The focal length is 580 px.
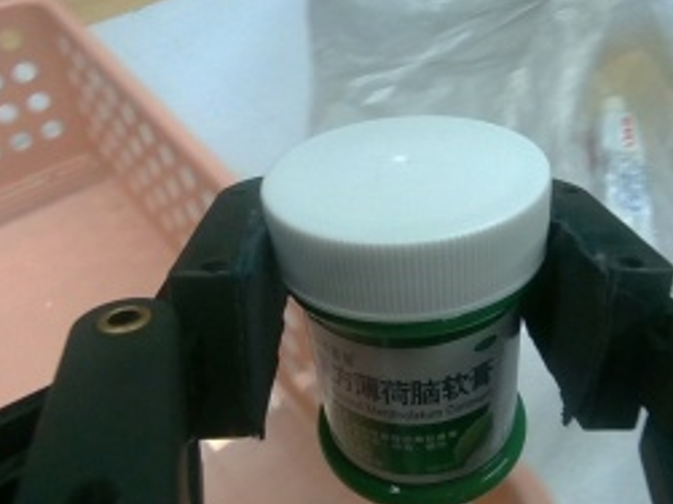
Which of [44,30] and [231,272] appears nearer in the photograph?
[231,272]

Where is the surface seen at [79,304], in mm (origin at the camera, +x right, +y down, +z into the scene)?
(-109, 22, 252)

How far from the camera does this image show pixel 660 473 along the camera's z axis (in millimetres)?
71

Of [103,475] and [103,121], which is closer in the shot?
[103,475]

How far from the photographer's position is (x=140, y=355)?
6.9cm

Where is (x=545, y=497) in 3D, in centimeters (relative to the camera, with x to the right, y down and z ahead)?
(4.6, 5.4, 12.5)

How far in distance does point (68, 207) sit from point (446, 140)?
9.25 inches

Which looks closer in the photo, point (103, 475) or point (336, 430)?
point (103, 475)

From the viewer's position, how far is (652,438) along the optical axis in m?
0.074

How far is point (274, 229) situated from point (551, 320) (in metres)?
0.047

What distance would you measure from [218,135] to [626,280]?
10.93 inches

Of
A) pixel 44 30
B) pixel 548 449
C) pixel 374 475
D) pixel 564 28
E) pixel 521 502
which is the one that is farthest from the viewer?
pixel 44 30

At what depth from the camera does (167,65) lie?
0.365 metres

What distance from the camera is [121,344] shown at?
0.072 meters

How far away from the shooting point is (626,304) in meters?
0.074

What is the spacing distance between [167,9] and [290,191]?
1.193 feet

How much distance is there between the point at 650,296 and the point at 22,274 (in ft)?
0.849

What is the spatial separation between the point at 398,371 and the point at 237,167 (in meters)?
0.234

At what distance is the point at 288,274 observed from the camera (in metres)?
0.093

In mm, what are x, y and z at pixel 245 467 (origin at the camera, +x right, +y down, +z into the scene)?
(-32, 77, 208)

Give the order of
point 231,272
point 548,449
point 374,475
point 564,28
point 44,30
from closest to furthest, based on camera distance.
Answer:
point 231,272 < point 374,475 < point 564,28 < point 548,449 < point 44,30

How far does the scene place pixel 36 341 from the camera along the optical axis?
9.45 inches

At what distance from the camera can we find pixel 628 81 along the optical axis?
1.122 feet
